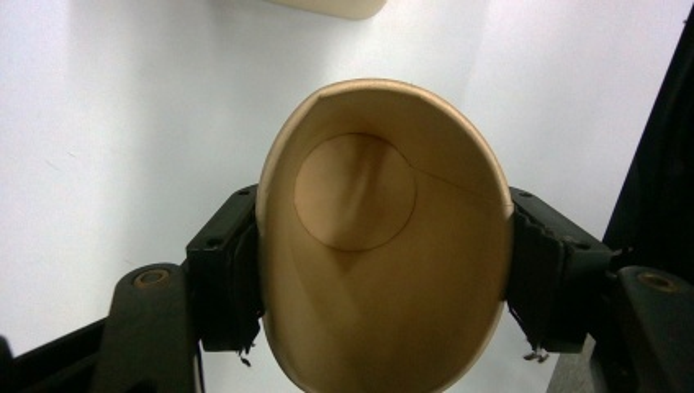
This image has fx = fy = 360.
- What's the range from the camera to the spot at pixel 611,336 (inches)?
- 2.4in.
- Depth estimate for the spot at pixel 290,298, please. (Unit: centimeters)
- 9.7cm.
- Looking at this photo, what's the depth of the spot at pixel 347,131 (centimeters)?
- 14.2cm.
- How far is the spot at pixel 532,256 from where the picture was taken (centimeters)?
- 7.6cm.
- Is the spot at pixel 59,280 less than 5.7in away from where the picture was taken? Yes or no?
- No.
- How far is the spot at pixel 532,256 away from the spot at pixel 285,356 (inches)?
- 2.3in.
